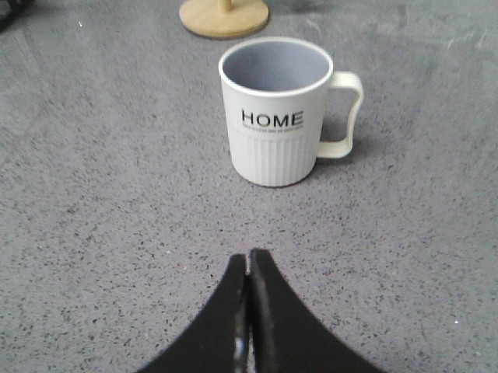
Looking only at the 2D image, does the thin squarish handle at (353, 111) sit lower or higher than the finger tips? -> higher
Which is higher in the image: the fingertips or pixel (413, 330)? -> the fingertips
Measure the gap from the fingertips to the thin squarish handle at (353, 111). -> 212 millimetres
